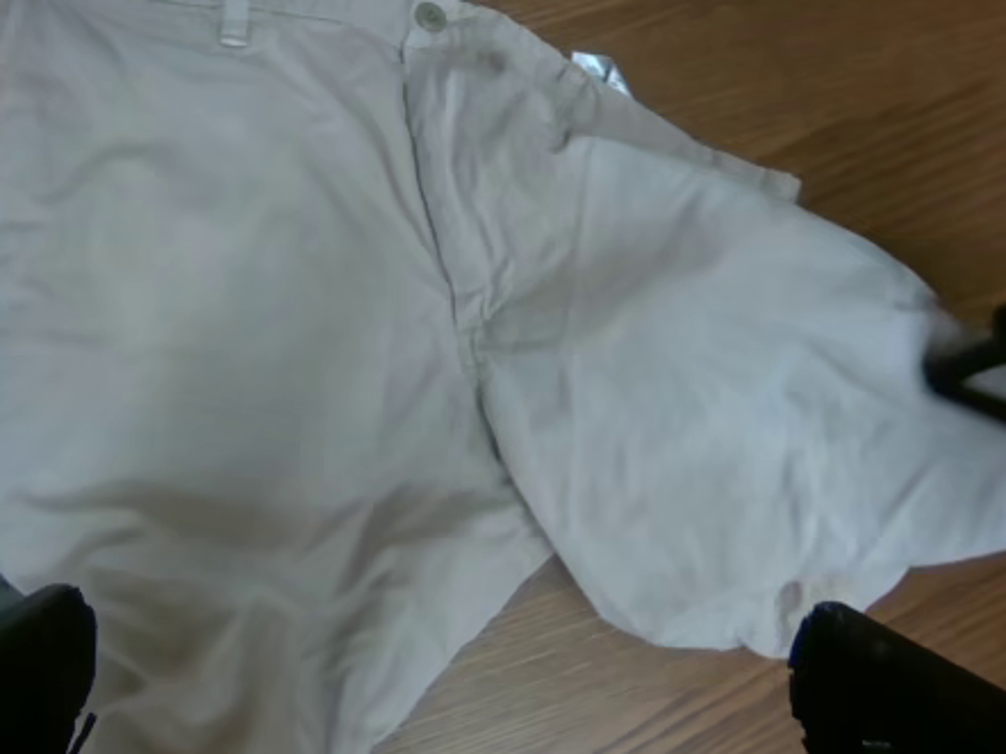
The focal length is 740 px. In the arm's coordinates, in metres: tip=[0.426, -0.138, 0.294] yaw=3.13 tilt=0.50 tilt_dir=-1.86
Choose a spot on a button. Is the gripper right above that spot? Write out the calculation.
Button: at (429, 12)
Spot straight below the gripper: (363, 443)
Error right in the picture ≈ 0.033 m
Error up in the picture ≈ 0.233 m
Picture right, in the arm's axes = (cos(yaw), sin(yaw)) = (cos(3.13), sin(3.13)) = (-1.000, 0.012)
Picture up, in the arm's axes = (-sin(yaw), cos(yaw)) = (-0.012, -1.000)
Move = error right · picture right + error up · picture up = 0.033 · (-1.000, 0.012) + 0.233 · (-0.012, -1.000) = (-0.036, -0.233) m
Goal = tip + move = (0.426, -0.138) + (-0.036, -0.233) = (0.390, -0.371) m
Distance to move = √((-0.036)² + (-0.233)²) = 0.236 m
Lined up (within 0.02 m)? 0.236 ≥ 0.02, so no
